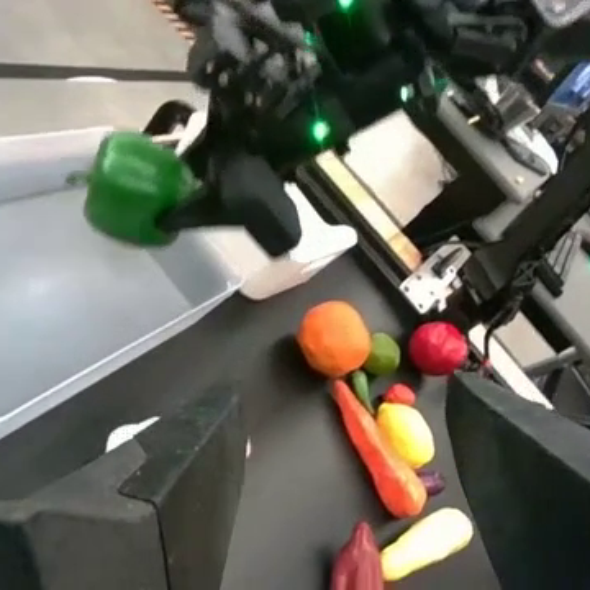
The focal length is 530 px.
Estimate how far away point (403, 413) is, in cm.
54.0
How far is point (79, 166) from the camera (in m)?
0.47
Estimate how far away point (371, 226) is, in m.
0.81
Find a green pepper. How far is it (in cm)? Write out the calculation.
Location: (141, 181)
Edge pixels: (117, 239), (155, 144)
Span in pixels = sqrt((155 - 117)^2 + (239 - 144)^2) = 102 px
Physical span: about 7.4 cm
Distance from the camera = focal length * physical span / span in pixels = 530 * 7.4 / 102 = 38.5 cm
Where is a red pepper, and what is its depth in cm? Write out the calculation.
Location: (356, 566)
Edge pixels: (338, 555), (379, 555)
Span in pixels = 379 - 338 = 41 px
Physical span: about 3.2 cm
Distance from the camera = focal length * physical span / span in pixels = 530 * 3.2 / 41 = 41.4 cm
